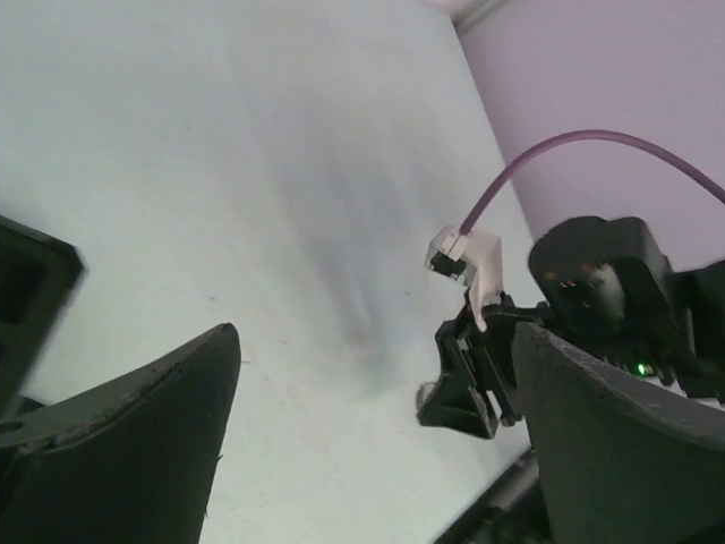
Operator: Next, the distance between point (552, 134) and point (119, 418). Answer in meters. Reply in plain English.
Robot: distance from point (552, 134) to point (119, 418) is roughly 0.88 m
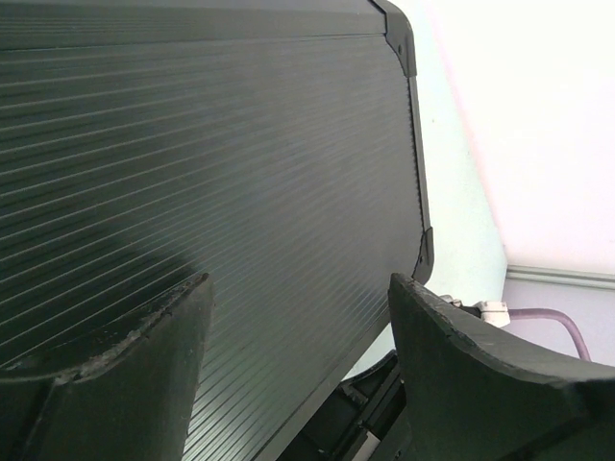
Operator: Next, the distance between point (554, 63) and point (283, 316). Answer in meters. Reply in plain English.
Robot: distance from point (554, 63) to point (283, 316) is roughly 0.56 m
